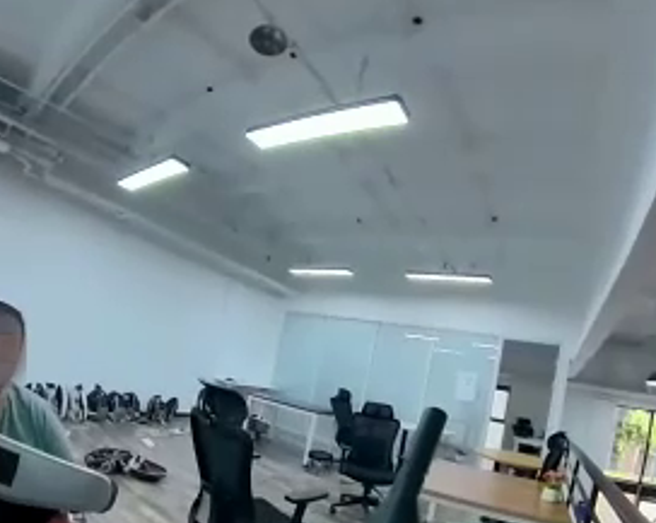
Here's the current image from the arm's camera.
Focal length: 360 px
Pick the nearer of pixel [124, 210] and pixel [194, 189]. That's pixel [124, 210].
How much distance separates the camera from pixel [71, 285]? I'd say 4.49 m.
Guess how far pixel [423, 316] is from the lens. Somewhere near 5.55 m.
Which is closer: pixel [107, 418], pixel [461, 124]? Pixel [461, 124] is closest.
